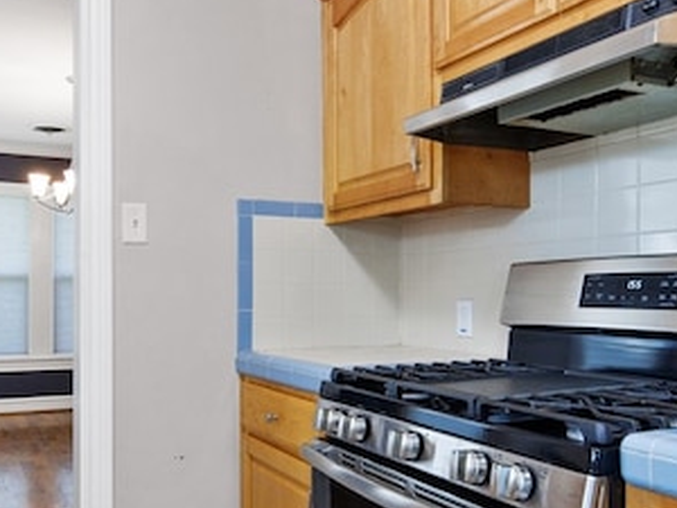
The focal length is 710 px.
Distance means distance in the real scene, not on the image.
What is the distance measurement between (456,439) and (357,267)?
128 cm

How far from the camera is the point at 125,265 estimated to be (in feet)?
6.57

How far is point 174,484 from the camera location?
6.68 ft

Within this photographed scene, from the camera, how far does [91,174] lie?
6.45ft

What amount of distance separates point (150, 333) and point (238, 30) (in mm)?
982

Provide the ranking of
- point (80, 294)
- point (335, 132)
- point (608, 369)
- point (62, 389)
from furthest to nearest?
point (62, 389), point (335, 132), point (80, 294), point (608, 369)

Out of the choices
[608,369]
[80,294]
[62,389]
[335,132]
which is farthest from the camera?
[62,389]

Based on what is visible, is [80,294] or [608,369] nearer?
[608,369]

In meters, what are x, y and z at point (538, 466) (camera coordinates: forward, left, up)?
(1.00, -0.27, -0.30)

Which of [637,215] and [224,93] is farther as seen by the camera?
[224,93]

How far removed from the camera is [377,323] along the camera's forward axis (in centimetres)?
242

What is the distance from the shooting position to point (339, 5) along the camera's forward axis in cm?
227

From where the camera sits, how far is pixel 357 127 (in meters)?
2.16

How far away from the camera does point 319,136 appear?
2.35 m

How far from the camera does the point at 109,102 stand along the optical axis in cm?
200

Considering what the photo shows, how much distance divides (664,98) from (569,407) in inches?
29.4

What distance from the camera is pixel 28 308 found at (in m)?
5.98

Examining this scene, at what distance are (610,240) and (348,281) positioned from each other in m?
0.87

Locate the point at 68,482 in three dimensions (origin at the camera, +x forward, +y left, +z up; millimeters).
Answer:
(3864, 1569, -1324)

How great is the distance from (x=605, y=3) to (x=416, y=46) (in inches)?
22.4

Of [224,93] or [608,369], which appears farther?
[224,93]

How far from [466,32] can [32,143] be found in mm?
5167

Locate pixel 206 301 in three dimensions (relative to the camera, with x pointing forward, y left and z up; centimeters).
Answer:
(213, 41, -15)
